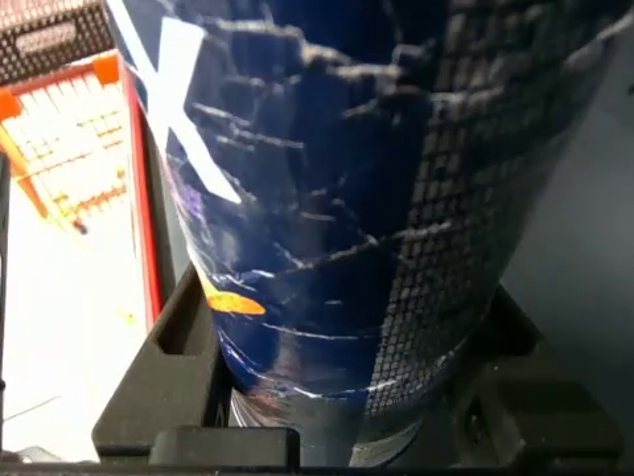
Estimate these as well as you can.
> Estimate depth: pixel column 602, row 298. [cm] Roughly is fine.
21 centimetres
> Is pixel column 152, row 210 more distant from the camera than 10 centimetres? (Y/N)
Y
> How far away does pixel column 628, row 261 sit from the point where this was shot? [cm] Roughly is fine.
22 centimetres
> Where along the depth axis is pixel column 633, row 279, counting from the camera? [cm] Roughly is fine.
21 centimetres
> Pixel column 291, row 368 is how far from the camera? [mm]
72 millimetres
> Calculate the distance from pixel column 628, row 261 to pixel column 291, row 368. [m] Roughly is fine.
0.22 metres
